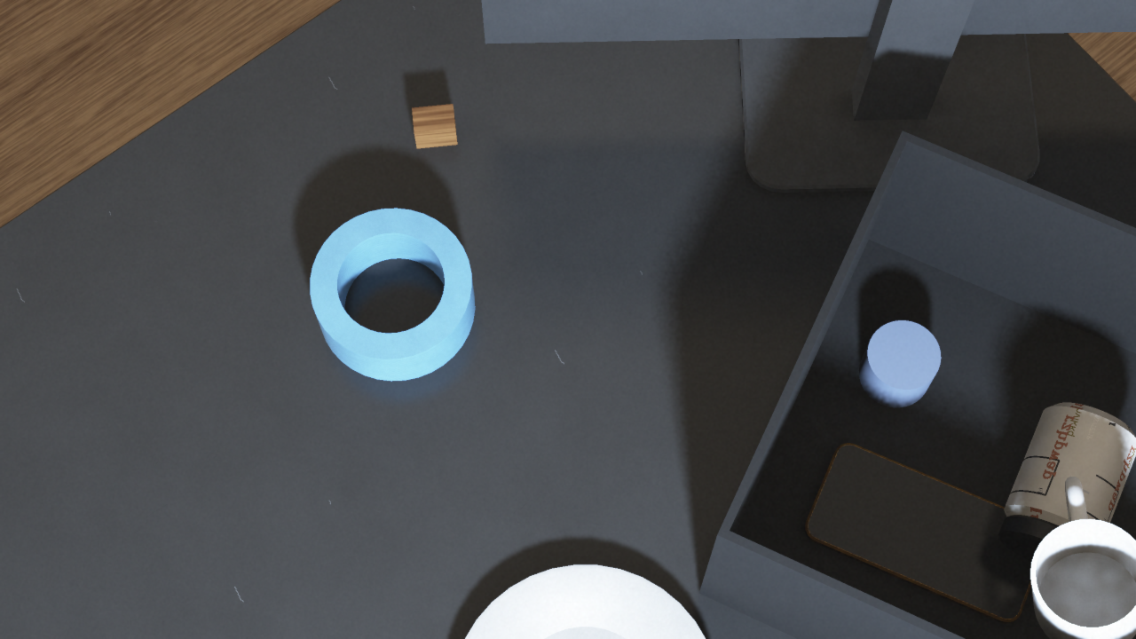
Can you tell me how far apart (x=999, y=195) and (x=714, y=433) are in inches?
10.33

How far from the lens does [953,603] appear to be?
128.7cm

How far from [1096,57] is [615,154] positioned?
0.984 m

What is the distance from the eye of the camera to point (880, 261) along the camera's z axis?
137.4 cm

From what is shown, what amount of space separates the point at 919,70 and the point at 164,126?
56.3 cm

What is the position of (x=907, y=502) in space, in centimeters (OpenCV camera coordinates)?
(23.7, 12.8, 130.3)

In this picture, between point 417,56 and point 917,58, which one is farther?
point 417,56

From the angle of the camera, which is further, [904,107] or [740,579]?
[904,107]

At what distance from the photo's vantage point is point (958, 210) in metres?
1.277

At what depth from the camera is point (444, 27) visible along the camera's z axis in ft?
4.741

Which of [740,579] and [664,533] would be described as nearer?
[740,579]

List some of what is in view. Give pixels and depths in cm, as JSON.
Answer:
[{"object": "block", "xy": [434, 126], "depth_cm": 138.5}, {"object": "phone", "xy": [919, 532], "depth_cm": 129.5}]

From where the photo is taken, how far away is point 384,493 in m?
1.317

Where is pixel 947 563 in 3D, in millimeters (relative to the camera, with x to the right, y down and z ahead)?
(261, 168, 1288)

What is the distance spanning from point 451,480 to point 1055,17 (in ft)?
1.762

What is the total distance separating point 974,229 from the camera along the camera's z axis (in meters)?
1.291

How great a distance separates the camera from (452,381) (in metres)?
1.346

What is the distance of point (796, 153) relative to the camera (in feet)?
4.583
